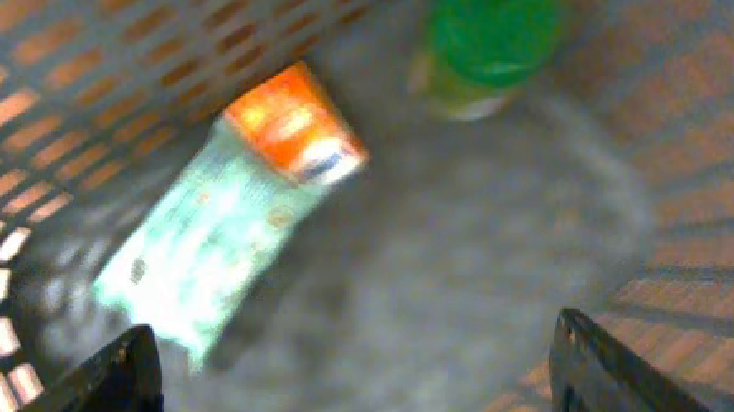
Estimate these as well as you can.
Of the green jar and the orange snack packet near (285,119), the one with the larger depth is the orange snack packet.
A gripper closing on the orange snack packet near (285,119) needs an opening of about 52mm.
From the viewpoint of this photo, the green packet near (182,270) is 296mm away.
End to end, the orange snack packet near (285,119) spans about 73mm.
